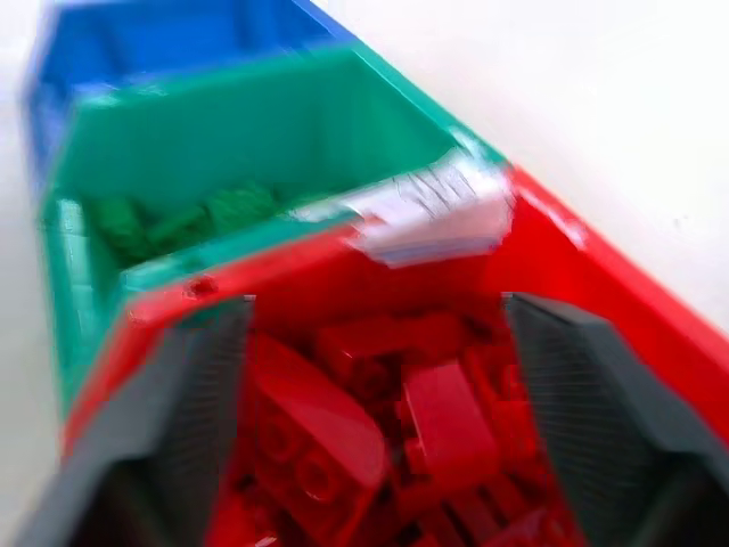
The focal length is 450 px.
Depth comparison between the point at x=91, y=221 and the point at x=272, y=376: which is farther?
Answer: The point at x=91, y=221
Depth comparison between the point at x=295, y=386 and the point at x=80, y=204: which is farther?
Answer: The point at x=80, y=204
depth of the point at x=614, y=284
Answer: 140 millimetres
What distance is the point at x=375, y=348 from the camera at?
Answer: 153 millimetres
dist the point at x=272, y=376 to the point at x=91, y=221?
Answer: 124 millimetres
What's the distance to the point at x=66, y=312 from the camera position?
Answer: 161 millimetres
